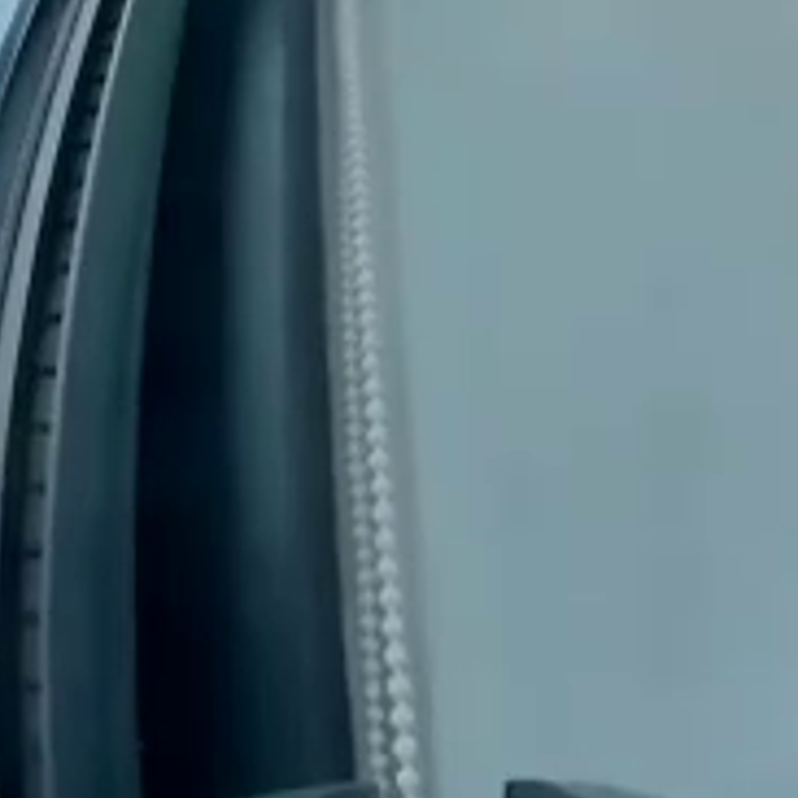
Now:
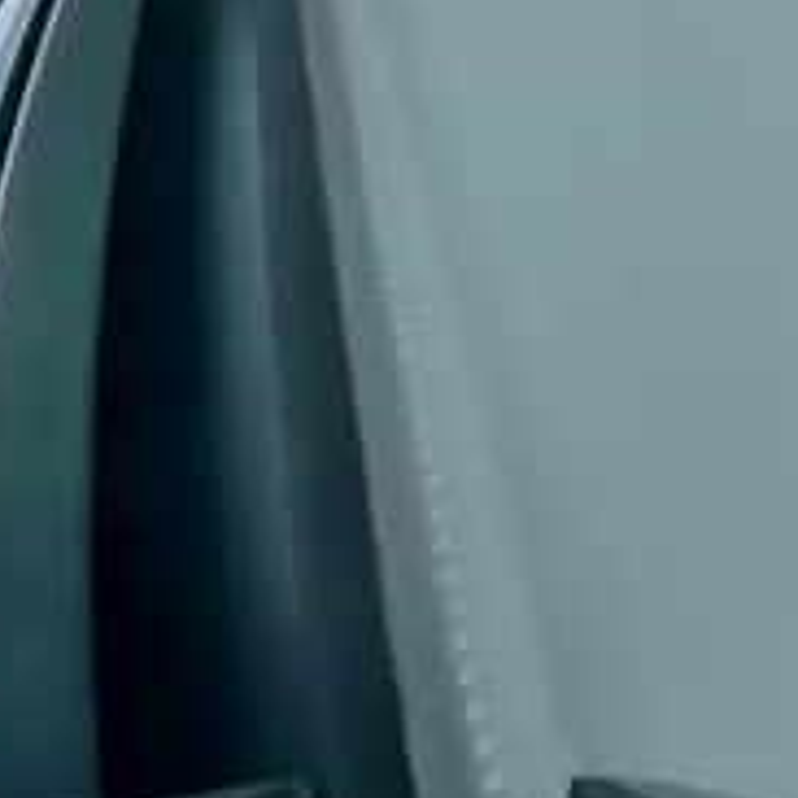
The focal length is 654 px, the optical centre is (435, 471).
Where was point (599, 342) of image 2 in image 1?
[523, 353]
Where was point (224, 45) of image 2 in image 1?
[261, 42]
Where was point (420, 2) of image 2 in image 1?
[428, 31]
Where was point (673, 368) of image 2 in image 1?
[572, 382]
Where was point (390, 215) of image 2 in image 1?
[377, 220]
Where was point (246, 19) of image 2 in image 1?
[282, 21]
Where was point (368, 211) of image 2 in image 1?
[360, 211]
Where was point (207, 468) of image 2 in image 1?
[227, 403]
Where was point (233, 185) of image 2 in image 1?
[261, 177]
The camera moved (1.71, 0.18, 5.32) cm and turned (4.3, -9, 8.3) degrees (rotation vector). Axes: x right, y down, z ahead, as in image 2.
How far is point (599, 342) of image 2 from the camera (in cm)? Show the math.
Match in image 1: (523, 353)
Lens distortion: small
Without the rotation = (523, 353) rotated by (-4.3, 9, -8.3) degrees = (614, 381)
Shift in y = 381 - 342 = 39 px
Pixels from centre = 381 - 471 = -90 px
Depth = (focal length × move down - pixels from centre × move ahead) / shift = (654 × 0.18 - (-90) × 5.32) / 39 = (117.72 - (-478.8)) / 39 = 596.52 / 39 = 15.3 cm
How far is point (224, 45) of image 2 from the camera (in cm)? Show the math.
Match in image 1: (261, 42)
Lens distortion: too large to triangulate
Depth ≈ 18.7 cm
